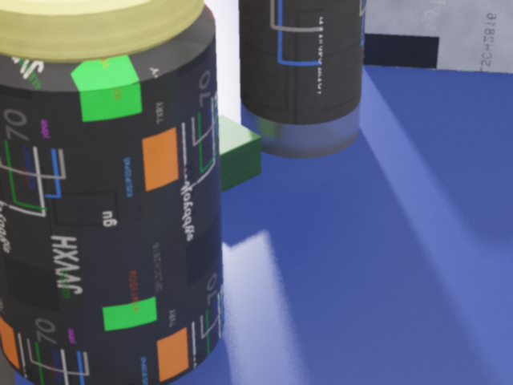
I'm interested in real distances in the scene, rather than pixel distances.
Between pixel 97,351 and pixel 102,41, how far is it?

9.1cm

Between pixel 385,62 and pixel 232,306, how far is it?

17.5cm

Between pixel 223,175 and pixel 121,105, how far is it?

14.3cm

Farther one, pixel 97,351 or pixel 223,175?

Pixel 223,175

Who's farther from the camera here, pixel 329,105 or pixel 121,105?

Pixel 329,105

